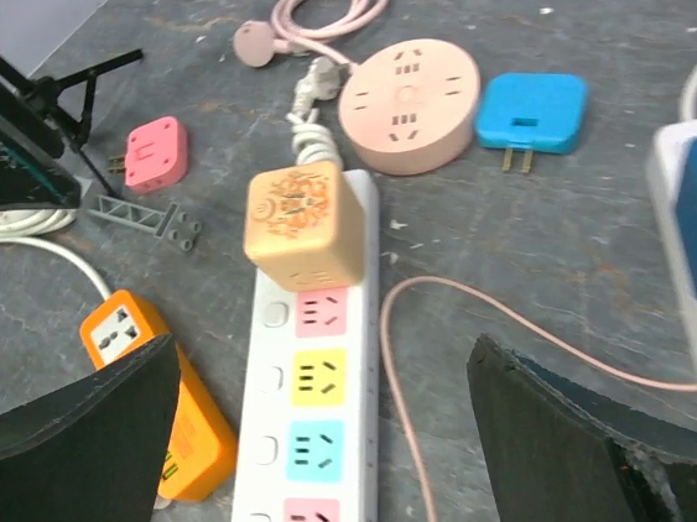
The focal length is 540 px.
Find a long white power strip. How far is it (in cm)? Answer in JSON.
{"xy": [303, 489], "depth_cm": 29.4}
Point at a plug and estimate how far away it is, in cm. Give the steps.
Location: (534, 103)
Endpoints: (475, 122), (581, 125)
Size in pixels = √((581 − 475)² + (125 − 122)²) = 106 px
Physical size ≈ 6.5 cm
Distance from the camera = focal length × physical size ÷ size in pixels = 540 × 6.5 ÷ 106 = 33.1 cm
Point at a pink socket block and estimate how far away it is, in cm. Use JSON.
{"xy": [155, 158], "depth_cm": 46.3}
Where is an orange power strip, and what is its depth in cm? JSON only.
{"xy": [125, 324], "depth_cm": 38.3}
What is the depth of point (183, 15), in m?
0.560
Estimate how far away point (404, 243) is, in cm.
36.5
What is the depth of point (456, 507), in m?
0.291
